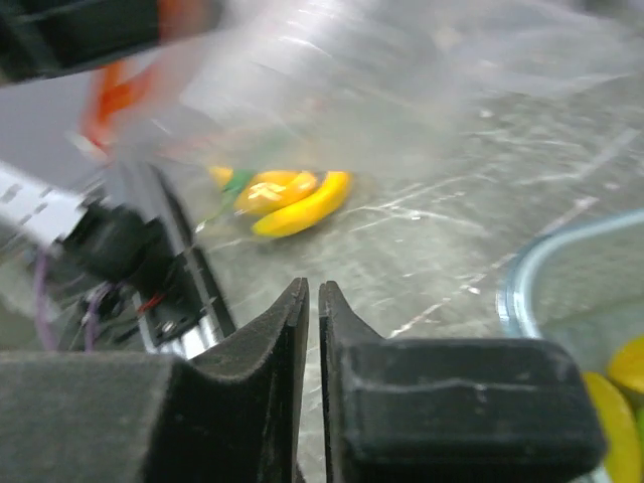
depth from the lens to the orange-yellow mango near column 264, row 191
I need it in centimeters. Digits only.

50.2

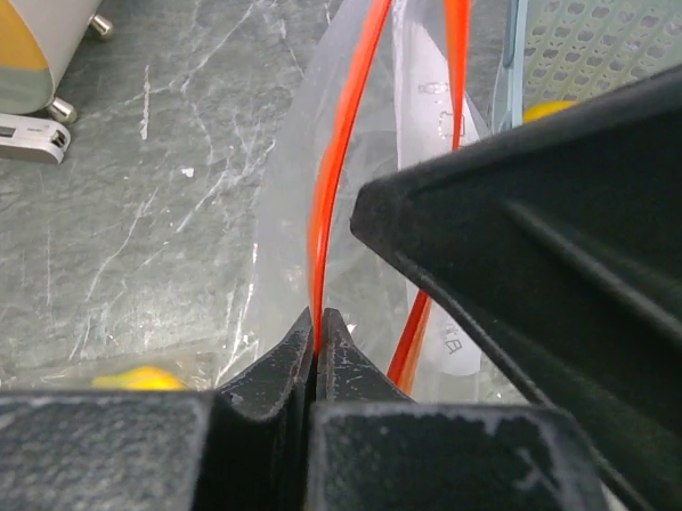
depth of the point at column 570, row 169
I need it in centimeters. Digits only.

6.2

